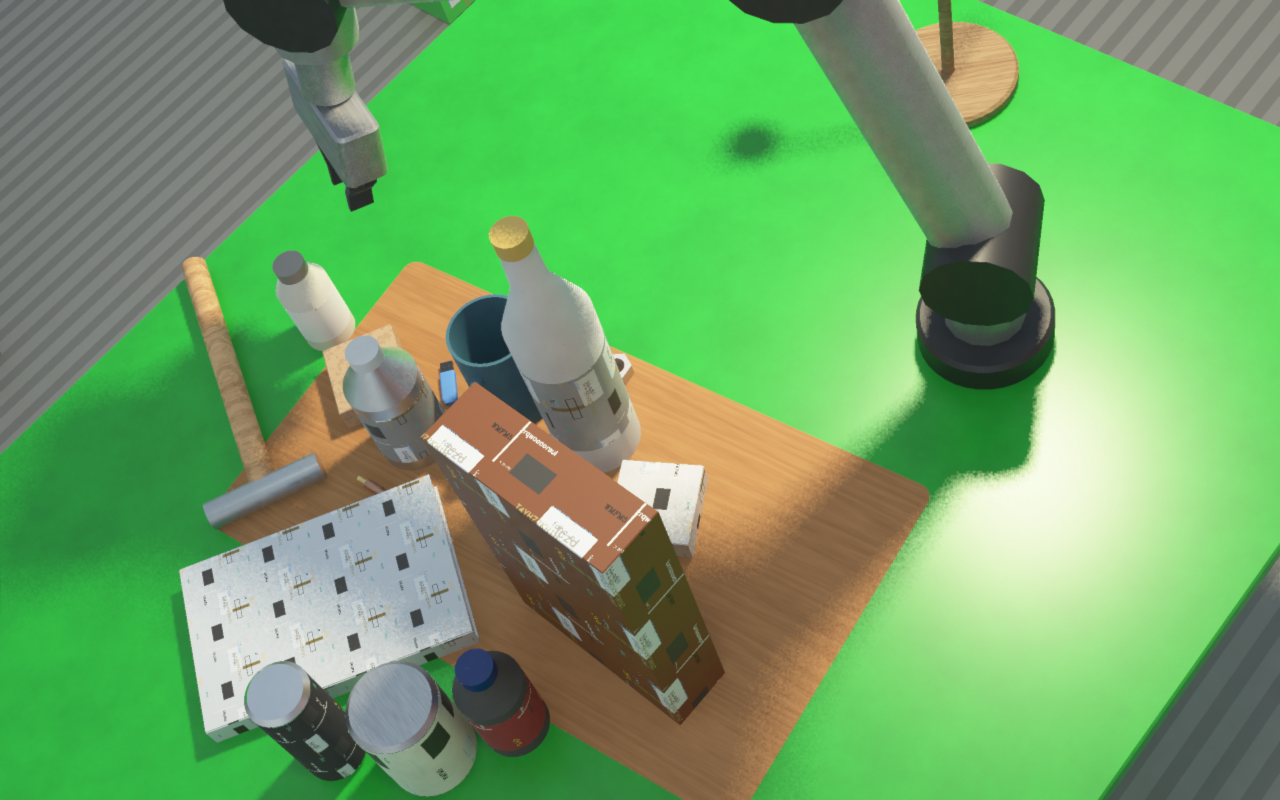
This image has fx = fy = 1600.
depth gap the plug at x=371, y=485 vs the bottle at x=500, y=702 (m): 0.23
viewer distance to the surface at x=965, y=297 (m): 1.27
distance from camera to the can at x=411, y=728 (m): 1.19
